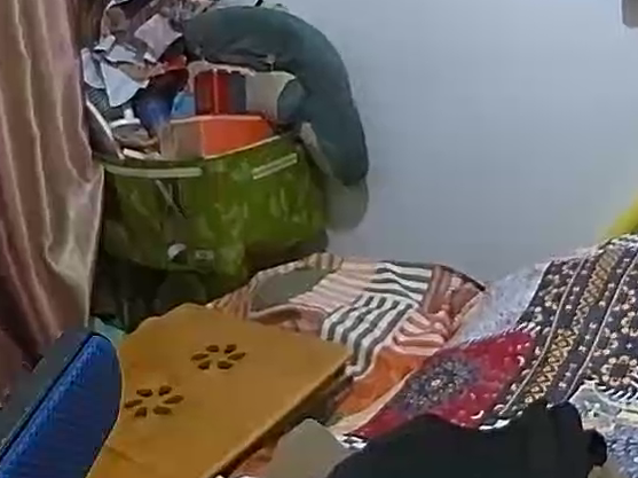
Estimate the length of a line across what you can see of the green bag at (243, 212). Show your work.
Real span ≈ 63.0 cm
Edges: (103, 235), (323, 200)
Apparent span = √((323 - 103)² + (235 - 200)²) = 223 px
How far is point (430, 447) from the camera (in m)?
0.586
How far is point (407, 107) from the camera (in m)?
1.886
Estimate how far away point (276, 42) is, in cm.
182.4
